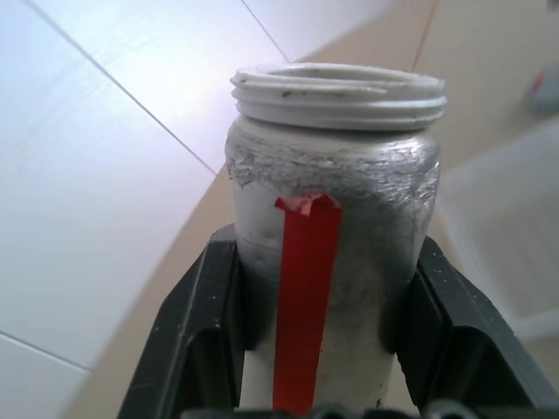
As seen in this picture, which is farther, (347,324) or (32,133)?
(32,133)

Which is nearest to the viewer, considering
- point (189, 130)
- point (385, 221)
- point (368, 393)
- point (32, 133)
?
point (385, 221)

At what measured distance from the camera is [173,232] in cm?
64.4

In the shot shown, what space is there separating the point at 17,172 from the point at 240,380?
58.4 cm

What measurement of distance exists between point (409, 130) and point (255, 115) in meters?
0.028

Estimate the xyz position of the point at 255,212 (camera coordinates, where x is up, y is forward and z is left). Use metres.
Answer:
(0.000, 0.065, 0.005)

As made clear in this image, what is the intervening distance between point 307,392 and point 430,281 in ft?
0.119

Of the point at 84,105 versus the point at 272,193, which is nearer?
the point at 272,193

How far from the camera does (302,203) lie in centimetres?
5.9

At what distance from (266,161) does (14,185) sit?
58.7 centimetres

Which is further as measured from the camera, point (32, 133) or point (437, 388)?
point (32, 133)

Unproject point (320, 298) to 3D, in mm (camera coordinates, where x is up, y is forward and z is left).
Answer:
(-16, 64, -7)

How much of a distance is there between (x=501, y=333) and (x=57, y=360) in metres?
0.607

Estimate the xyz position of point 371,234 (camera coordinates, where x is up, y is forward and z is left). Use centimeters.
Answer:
(-0.4, 6.1, -1.6)

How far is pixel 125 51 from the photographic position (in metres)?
0.640

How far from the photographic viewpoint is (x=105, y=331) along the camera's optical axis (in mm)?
545

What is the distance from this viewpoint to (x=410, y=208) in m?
0.062

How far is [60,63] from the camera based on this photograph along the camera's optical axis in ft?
1.840

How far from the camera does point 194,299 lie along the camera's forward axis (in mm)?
63

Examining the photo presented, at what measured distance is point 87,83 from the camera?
1.924 ft

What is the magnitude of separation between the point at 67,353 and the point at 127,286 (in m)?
0.126

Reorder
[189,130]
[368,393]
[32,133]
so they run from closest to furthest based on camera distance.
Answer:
[368,393] → [32,133] → [189,130]

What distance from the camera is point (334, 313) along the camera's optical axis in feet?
0.219
